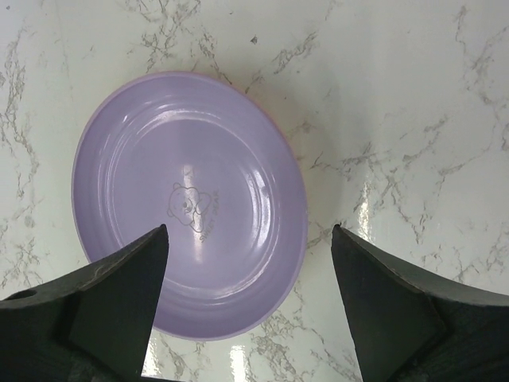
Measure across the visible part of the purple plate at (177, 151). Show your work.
True span: about 19.4 cm
Edge pixels: (99, 107), (285, 296)
Span in the image = sqrt((285 - 99)^2 + (296 - 107)^2) = 265 px
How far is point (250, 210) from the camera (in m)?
0.258
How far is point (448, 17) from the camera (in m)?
0.205
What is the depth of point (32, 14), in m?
0.276
